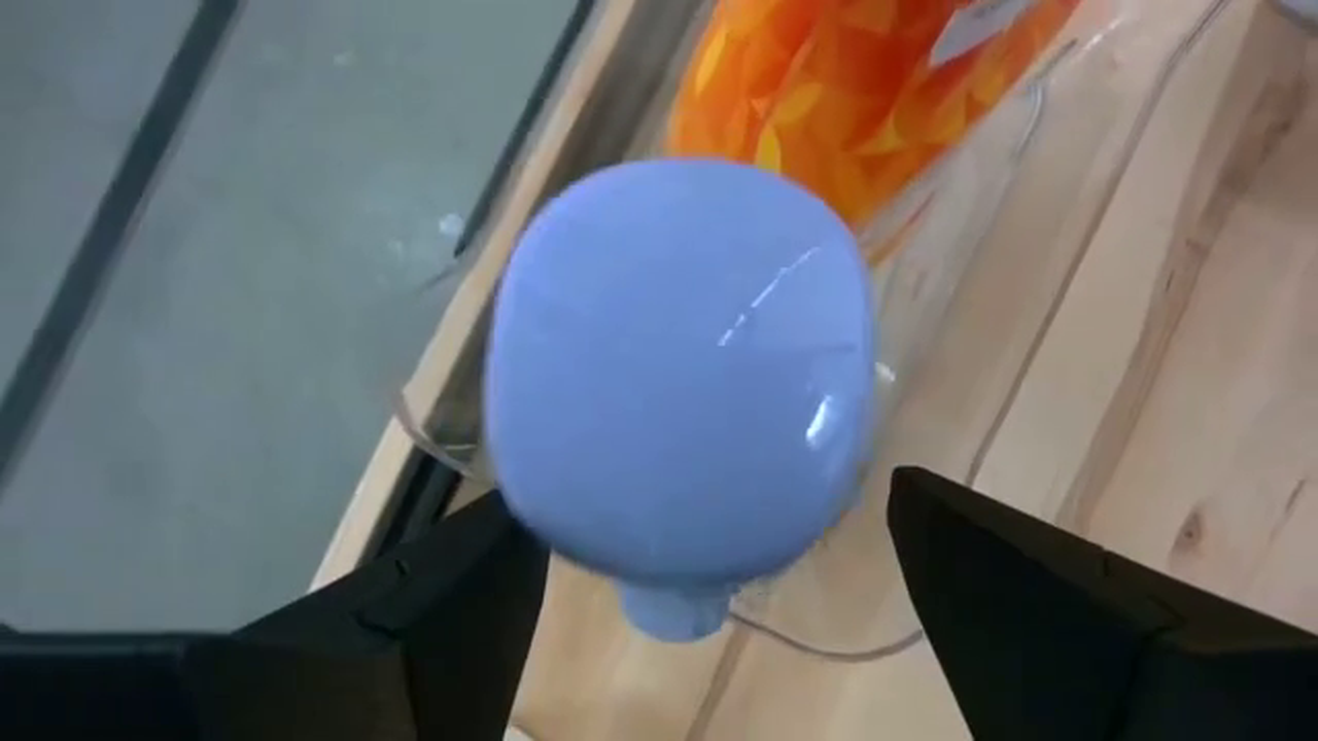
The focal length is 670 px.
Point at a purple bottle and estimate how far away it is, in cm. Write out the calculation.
Pixel: (684, 394)
Opposite edges: (528, 526), (837, 217)
Size in the image = sqrt((837 - 528)^2 + (526 - 217)^2) = 437 px
Real size ≈ 5.1 cm
Distance = focal length * real size / size in the image = 670 * 5.1 / 437 = 7.8 cm
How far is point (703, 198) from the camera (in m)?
0.079
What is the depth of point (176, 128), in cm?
127.1
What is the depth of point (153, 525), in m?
1.220
